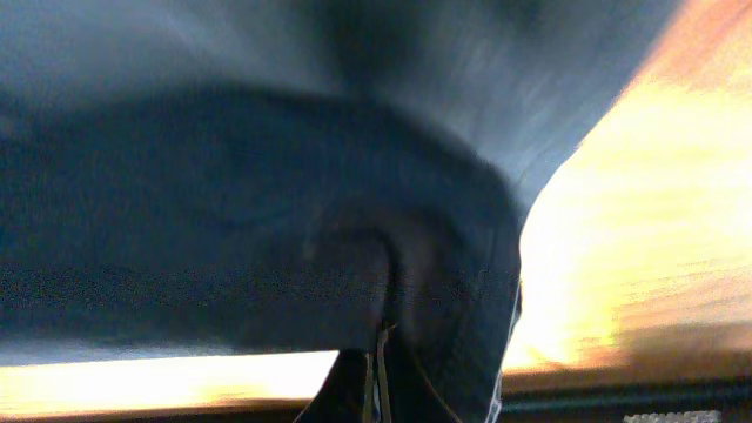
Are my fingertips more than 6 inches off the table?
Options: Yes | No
No
